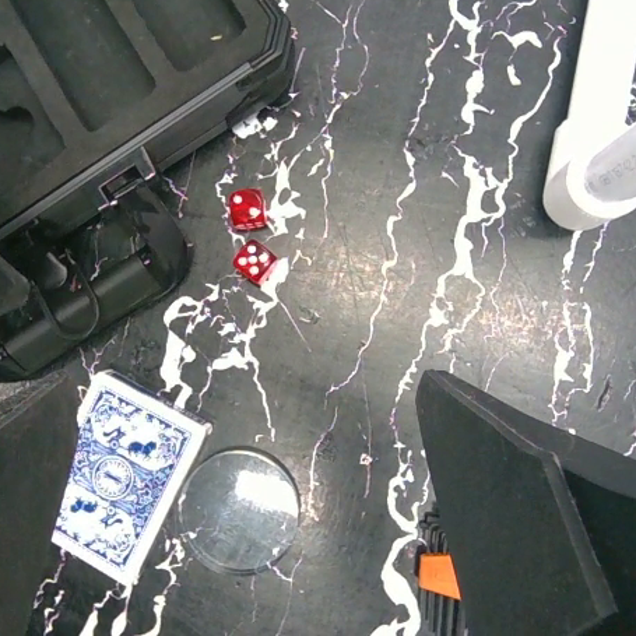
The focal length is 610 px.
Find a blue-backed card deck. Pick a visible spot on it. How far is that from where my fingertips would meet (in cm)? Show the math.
Where the fingertips would meet: pixel (249, 384), depth ≈ 14.9 cm
Blue-backed card deck: pixel (143, 439), depth ≈ 31.1 cm
Ahead = object depth − fingertip depth = 31.1 − 14.9 = 16.2 cm
Right of the fingertips ≈ -5.6 cm
Down from the fingertips ≈ 4.9 cm
Distance = √(ahead² + right² + down²) = √(16.2² + (-5.6)² + 4.9²) = 17.8 cm
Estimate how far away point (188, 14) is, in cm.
30.7
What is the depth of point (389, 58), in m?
0.325
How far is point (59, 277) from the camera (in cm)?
31.6
